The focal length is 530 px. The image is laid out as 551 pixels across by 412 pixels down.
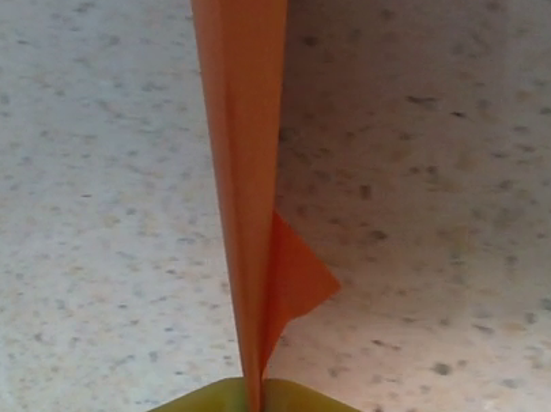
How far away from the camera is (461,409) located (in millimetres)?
133

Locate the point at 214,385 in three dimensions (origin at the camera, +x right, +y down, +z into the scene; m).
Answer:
(-0.010, 0.029, 0.085)

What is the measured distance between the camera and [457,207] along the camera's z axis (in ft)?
0.413

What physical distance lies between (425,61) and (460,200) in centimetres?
3.3

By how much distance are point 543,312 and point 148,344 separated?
0.131m

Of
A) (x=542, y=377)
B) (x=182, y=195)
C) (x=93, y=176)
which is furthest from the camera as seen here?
(x=93, y=176)

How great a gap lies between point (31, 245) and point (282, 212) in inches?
5.07

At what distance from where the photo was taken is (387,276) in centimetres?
13.8

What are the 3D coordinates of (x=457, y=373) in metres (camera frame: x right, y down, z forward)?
(0.045, 0.041, 0.132)

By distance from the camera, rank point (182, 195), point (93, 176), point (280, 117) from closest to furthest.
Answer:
point (280, 117) < point (182, 195) < point (93, 176)

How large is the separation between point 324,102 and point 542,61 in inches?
2.00

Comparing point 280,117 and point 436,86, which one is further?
point 280,117

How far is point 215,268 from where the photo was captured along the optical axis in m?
0.168

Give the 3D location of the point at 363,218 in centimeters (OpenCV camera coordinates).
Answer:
(2.3, 0.3, 13.9)

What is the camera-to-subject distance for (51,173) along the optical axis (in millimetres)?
208

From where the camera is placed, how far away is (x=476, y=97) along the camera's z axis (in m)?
0.120

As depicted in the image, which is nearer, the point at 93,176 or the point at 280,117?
the point at 280,117

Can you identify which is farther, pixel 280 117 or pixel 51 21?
pixel 51 21

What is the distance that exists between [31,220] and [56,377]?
70 millimetres

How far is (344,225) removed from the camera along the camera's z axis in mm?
142

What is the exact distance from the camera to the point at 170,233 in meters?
0.177

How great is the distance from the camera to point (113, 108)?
0.183 meters

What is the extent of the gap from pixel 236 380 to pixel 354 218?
65 mm
